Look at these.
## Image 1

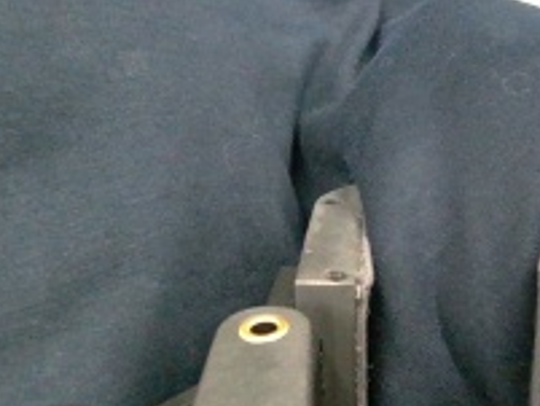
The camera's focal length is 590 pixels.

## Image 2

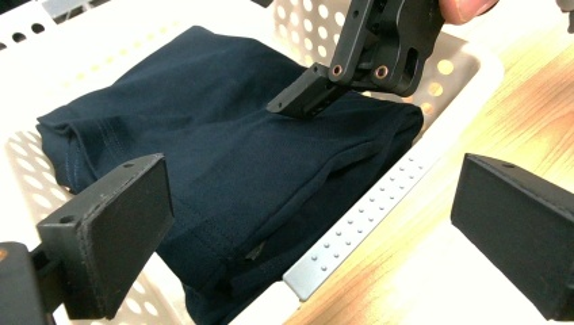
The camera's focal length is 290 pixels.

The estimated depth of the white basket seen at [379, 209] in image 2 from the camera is eleven centimetres.
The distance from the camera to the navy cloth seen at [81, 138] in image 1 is ten centimetres.
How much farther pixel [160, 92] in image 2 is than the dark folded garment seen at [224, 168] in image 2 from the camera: seven centimetres.
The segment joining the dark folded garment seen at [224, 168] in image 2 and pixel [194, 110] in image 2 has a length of eight centimetres.
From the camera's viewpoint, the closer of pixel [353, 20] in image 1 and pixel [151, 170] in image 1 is pixel [151, 170] in image 1.
